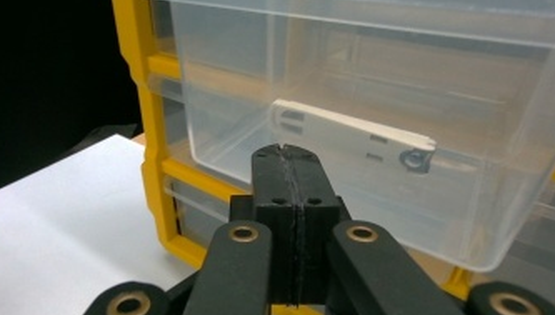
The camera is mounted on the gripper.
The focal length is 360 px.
Operator: Tell me the distance from the viewpoint to the spot at pixel column 259, row 199. Answer in mm. Roughly is fine.
Robot: 88 mm
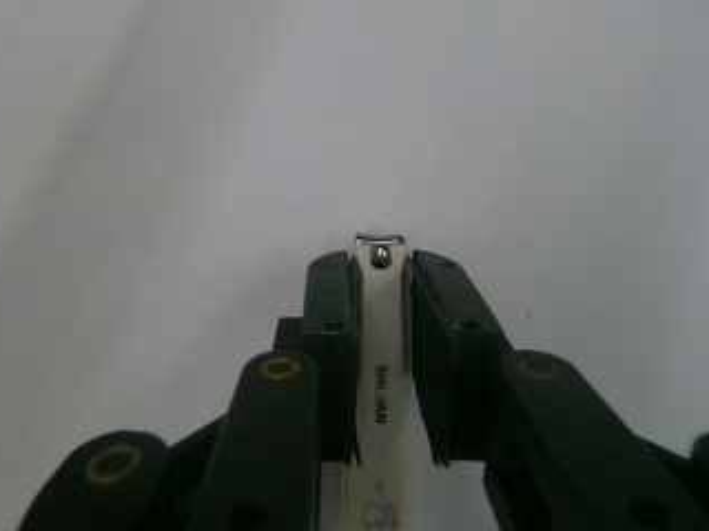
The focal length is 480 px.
Operator: Tell me the distance from the viewpoint to the spot at pixel column 211, row 78. Answer in mm. Roughly is fine.
Robot: 124 mm
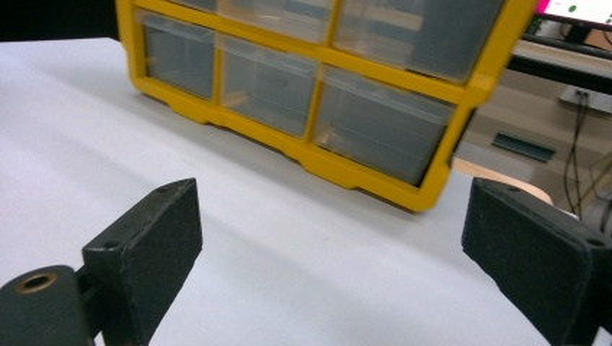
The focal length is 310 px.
Operator: Tell me the distance from the viewpoint to the spot at pixel column 604, row 206. Answer in mm. Roughly is fine.
Robot: 1179 mm
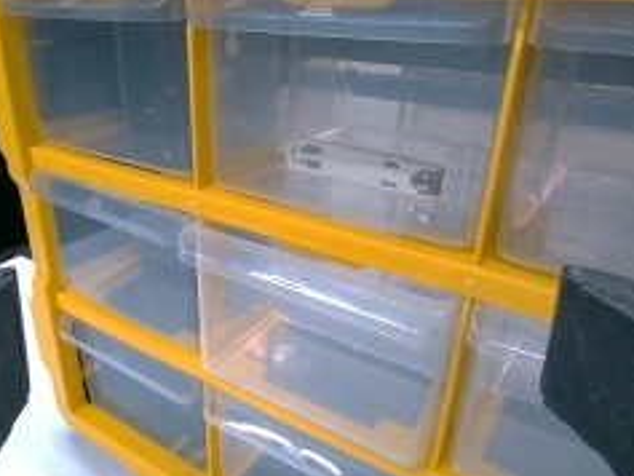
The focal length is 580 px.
Operator: Tell me the distance from the viewpoint to the spot at pixel column 576, row 290. Answer in mm. Roughly is fine.
Robot: 96 mm
